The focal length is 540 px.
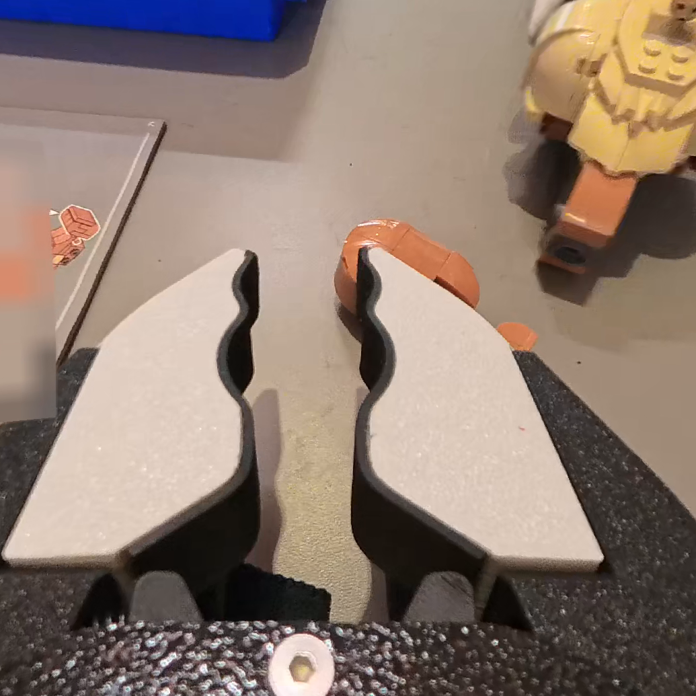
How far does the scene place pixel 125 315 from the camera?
0.629 feet

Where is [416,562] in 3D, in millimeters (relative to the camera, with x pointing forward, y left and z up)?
(72, -8, -27)

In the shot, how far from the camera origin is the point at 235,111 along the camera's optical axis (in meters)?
0.25

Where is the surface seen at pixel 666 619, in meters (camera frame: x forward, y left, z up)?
(0.062, -0.033, -0.028)

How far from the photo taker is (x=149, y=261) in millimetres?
205

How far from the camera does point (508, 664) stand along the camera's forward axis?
0.05 m

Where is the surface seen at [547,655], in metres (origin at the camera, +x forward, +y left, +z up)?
(0.055, -0.018, -0.028)

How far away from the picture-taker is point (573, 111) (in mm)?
189

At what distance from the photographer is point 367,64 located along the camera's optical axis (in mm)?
272

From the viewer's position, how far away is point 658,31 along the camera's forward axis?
175mm

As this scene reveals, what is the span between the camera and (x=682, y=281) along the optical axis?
21.5 cm

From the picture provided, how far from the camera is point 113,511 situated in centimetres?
6.7
